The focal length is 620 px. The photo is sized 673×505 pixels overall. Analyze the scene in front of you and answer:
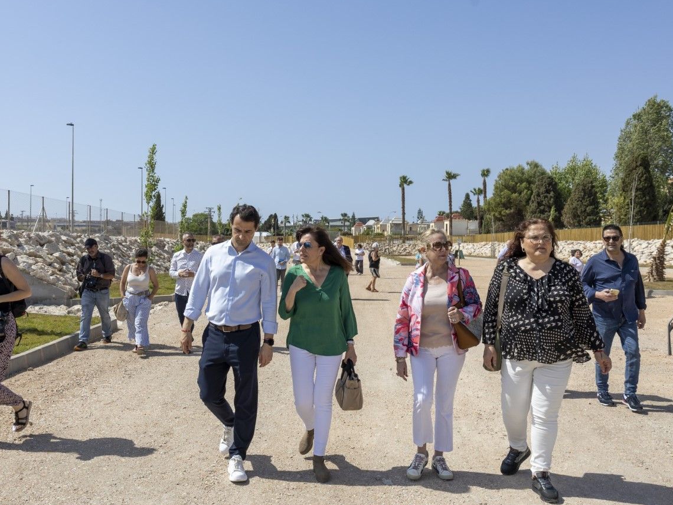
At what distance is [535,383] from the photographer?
4563 mm

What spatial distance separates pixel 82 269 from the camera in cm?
972

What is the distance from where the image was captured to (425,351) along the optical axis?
4.78 m

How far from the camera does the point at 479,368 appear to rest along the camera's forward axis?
29.3ft

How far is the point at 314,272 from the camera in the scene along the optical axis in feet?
15.7

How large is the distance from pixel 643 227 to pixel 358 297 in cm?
3524

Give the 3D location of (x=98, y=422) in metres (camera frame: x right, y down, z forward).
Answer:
(-2.33, 1.67, 5.94)

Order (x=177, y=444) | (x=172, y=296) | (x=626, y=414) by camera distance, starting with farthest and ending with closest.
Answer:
(x=172, y=296), (x=626, y=414), (x=177, y=444)

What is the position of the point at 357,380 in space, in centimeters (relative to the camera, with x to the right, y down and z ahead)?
(16, 99, 483)

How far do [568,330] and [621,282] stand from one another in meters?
2.76

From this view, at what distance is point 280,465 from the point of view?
16.0ft

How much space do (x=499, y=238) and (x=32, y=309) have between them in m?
65.7

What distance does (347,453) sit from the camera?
5.15 metres

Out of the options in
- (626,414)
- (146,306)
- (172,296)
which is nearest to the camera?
(626,414)

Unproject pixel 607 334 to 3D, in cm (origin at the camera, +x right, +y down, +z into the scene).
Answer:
(291, 88, 696)

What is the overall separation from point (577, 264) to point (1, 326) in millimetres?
15482

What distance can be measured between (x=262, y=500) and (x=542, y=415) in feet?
6.62

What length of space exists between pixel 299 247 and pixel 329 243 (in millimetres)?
242

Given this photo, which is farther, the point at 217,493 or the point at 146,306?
the point at 146,306

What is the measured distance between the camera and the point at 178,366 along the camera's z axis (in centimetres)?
871

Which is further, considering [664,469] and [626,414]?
[626,414]

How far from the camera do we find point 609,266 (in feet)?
22.7

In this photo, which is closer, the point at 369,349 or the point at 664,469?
the point at 664,469
